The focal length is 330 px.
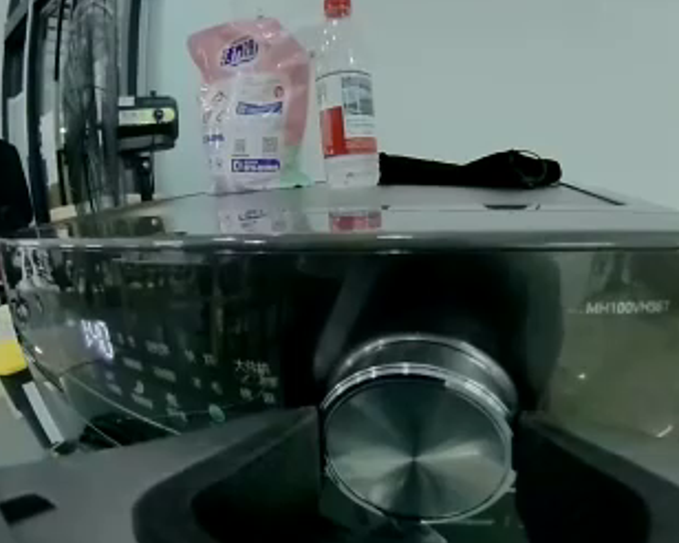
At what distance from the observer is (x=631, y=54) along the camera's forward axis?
47.8 centimetres

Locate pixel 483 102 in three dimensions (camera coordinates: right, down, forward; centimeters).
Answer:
(32.9, -40.6, 67.9)

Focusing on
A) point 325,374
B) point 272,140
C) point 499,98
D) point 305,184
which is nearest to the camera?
point 325,374

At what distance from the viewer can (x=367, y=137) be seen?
1.132ft

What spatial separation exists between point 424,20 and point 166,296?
87.1cm

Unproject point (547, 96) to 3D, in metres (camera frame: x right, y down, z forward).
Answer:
(0.465, -0.412, 0.606)

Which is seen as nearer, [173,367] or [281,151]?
[173,367]

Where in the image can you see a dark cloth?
(477, 166)

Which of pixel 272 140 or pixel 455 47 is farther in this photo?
pixel 455 47

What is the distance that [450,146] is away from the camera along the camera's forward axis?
29.44 inches

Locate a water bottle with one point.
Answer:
(345,96)

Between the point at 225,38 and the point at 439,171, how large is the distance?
1.210 ft

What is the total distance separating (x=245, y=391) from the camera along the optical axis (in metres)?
0.127

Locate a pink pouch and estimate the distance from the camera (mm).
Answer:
[241,104], 437 mm

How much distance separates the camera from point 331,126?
1.122ft

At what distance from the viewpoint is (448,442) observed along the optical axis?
8.3cm

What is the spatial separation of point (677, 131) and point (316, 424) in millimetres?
945

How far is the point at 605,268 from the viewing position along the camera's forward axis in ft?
0.238

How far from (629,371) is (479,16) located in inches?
34.26

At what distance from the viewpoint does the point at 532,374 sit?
87mm

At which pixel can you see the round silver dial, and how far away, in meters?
(417, 435), 0.085 meters
